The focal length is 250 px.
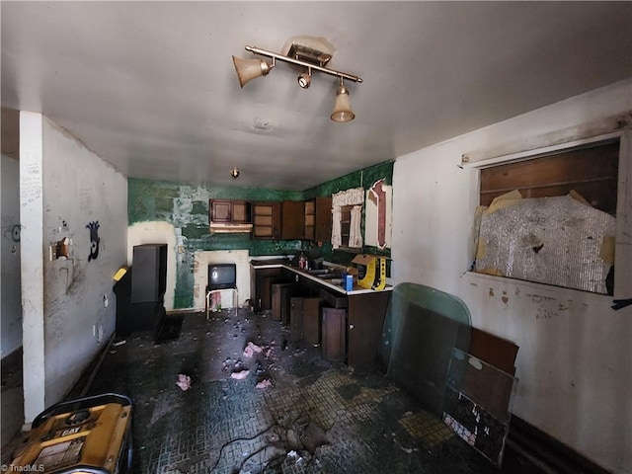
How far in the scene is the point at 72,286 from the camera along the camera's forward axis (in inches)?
91.7

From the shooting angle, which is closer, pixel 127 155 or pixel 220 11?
pixel 220 11

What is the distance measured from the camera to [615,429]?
139 cm

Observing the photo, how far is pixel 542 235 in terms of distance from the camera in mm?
1713

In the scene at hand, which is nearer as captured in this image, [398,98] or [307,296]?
[398,98]

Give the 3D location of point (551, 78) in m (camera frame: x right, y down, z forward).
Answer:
(1.26, -0.85, 1.34)

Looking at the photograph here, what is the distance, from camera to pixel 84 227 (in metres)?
2.58

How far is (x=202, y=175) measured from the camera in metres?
3.92

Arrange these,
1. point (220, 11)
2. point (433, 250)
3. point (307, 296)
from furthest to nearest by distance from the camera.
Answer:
point (307, 296) → point (433, 250) → point (220, 11)

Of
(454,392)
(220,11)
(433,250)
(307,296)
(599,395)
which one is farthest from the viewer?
(307,296)

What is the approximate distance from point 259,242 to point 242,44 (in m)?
4.29

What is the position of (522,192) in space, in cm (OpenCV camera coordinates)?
(152, -33, 185)

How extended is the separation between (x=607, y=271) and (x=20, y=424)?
4111 mm

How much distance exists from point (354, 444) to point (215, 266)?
3518 mm

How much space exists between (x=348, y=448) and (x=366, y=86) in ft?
7.64

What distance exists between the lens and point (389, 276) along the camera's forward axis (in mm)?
3006

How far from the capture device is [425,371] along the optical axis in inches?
89.8

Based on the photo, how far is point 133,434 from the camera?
1.84m

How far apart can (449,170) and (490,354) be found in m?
1.56

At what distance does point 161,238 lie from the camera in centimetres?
444

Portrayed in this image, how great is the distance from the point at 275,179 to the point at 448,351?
3362mm

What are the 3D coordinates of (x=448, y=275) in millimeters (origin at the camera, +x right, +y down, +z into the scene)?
(1227, 351, 2320)

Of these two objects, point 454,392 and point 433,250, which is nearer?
point 454,392
